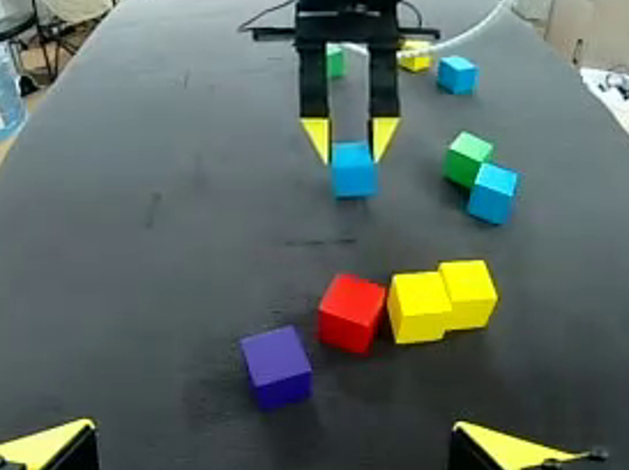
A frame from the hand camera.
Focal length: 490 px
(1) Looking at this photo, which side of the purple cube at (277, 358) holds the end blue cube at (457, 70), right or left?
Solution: Right
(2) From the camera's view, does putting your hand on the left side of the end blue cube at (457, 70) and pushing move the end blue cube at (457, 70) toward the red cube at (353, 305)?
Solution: No
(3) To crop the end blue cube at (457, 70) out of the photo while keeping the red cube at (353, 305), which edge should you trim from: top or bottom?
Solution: Top
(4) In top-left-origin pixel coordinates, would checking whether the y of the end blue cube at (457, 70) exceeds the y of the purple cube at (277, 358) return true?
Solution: No
